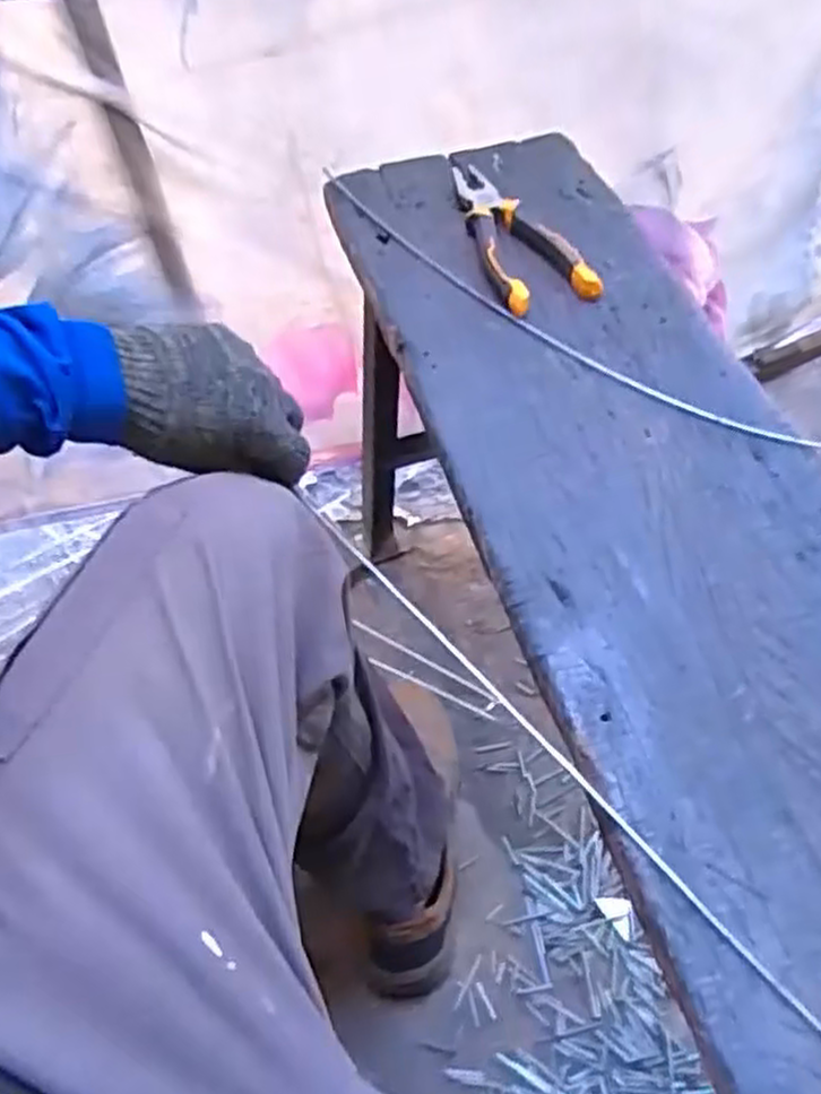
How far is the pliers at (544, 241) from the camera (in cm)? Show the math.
Opposite edges: (467, 164), (583, 301)
Real size across the line of sight ≈ 15.6 cm
Apparent size = sqrt((583 - 467)^2 + (301 - 164)^2) = 180 px
Focal length ≈ 870 px
Distance = focal length * real size / apparent size = 870 * 15.6 / 180 = 75.4 cm
